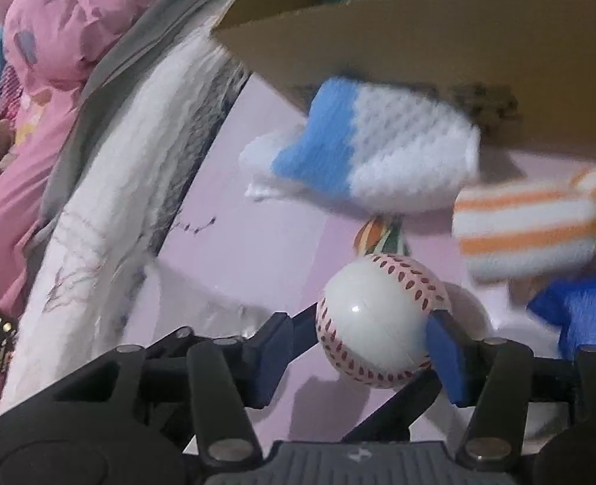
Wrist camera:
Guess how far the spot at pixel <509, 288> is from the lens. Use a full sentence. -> The spot at pixel <509, 288> is at a depth of 7.1 inches.
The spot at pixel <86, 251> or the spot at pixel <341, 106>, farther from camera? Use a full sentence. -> When the spot at pixel <86, 251> and the spot at pixel <341, 106> are compared by camera distance, the farther is the spot at pixel <86, 251>.
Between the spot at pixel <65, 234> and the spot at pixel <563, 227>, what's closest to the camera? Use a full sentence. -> Looking at the spot at pixel <65, 234> and the spot at pixel <563, 227>, what sits nearer the lens is the spot at pixel <563, 227>.
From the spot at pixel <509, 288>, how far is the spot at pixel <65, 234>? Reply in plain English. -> Straight-line distance, the spot at pixel <509, 288> to the spot at pixel <65, 234>: 15.1 inches.
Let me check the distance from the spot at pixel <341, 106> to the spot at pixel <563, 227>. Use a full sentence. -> A string stretched from the spot at pixel <341, 106> to the spot at pixel <563, 227> would measure 4.4 inches.
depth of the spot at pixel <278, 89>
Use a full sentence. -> In this image, the depth of the spot at pixel <278, 89> is roughly 10.3 inches.
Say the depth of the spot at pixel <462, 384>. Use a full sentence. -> The estimated depth of the spot at pixel <462, 384> from the camera is 3.4 inches.
